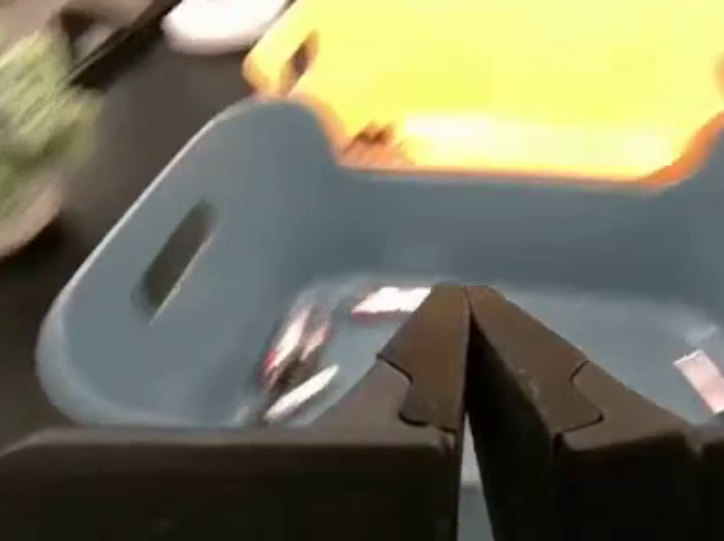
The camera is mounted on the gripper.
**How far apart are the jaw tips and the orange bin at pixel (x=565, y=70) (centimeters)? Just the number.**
39.6

